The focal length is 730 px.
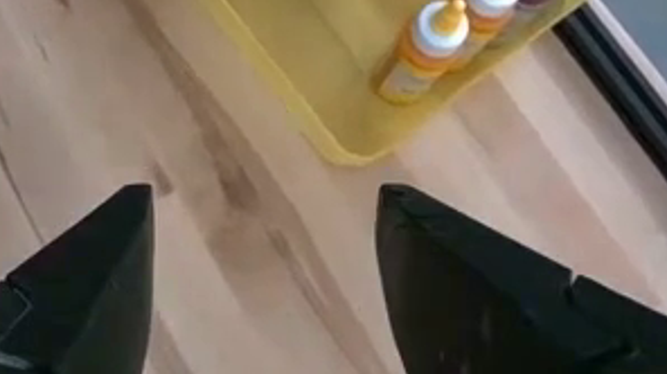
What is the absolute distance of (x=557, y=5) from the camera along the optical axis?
1.486ft

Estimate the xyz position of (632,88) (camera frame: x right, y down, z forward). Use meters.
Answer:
(0.187, -0.064, 0.499)

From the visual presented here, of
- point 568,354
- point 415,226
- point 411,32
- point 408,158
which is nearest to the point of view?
point 568,354

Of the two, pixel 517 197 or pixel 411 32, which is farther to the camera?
pixel 517 197

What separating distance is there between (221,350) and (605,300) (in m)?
0.381

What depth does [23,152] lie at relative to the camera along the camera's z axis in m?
0.441

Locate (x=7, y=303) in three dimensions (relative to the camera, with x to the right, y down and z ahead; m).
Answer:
(-0.031, 0.011, 0.067)

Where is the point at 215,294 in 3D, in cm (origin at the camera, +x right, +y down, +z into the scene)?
(-7.2, 6.4, 44.5)

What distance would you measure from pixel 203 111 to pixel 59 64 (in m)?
0.101

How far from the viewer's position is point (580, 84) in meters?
0.508

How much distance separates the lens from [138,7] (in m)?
0.471

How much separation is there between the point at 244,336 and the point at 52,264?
377 mm

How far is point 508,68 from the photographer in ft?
1.652

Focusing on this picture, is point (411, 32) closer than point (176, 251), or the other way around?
point (411, 32)

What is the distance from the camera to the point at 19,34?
45.4 centimetres

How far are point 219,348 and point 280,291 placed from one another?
0.160ft

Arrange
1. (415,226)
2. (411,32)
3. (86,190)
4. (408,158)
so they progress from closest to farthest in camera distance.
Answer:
(415,226) → (411,32) → (86,190) → (408,158)

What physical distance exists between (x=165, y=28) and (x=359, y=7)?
0.132 meters

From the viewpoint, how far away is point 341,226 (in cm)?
46.6

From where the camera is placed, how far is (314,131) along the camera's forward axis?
17.84 inches

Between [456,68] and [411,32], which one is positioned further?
[456,68]

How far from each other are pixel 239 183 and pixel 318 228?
56 mm

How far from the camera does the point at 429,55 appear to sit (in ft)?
1.327
